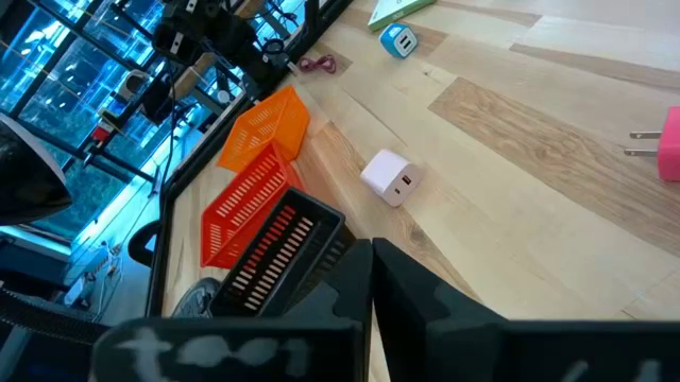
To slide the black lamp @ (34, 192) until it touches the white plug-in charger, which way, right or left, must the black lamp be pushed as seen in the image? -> right
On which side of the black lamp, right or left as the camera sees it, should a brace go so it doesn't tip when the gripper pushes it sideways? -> left
